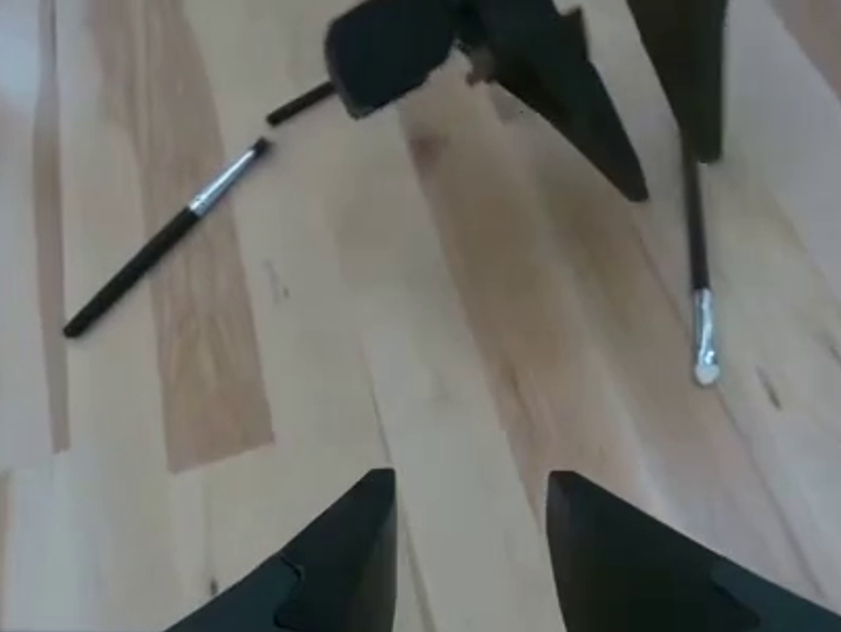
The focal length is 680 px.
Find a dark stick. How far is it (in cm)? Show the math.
Position in the image: (176, 229)
Opposite edges: (67, 337), (264, 141)
Size in the image = sqrt((264 - 67)^2 + (337 - 141)^2) = 278 px
True size: about 12.9 cm
Depth = focal length * true size / size in the image = 680 * 12.9 / 278 = 31.6 cm
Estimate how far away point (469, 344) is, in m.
0.265
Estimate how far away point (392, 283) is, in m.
0.283
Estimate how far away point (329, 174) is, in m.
0.313
